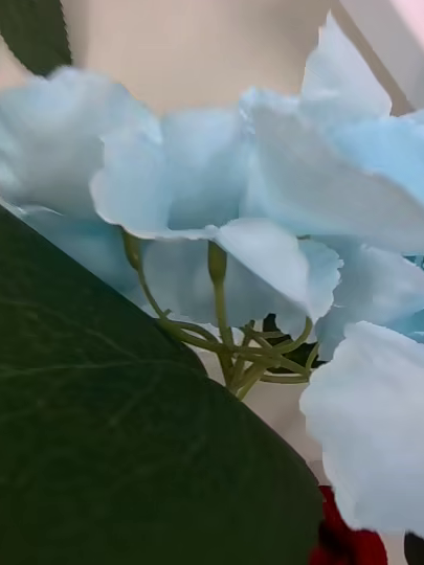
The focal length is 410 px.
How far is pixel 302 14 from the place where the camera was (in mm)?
163

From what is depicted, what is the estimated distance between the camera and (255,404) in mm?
187

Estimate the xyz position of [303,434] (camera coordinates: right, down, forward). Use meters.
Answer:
(0.042, 0.070, 0.186)

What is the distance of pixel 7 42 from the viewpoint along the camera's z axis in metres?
0.179

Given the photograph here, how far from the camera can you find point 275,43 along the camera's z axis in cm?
16.6

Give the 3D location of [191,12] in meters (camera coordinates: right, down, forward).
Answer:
(-0.008, -0.109, 0.169)

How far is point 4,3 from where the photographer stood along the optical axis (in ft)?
0.578

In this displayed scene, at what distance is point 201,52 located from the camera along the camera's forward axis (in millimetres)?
171

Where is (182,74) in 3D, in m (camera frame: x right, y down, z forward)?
(-0.012, -0.086, 0.173)

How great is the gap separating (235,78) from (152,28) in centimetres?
4.0

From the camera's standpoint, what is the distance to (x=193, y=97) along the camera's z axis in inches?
6.84

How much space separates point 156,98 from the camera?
176 millimetres

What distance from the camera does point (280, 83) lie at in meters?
0.167

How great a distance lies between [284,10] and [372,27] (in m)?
0.042

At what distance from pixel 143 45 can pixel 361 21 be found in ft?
0.282
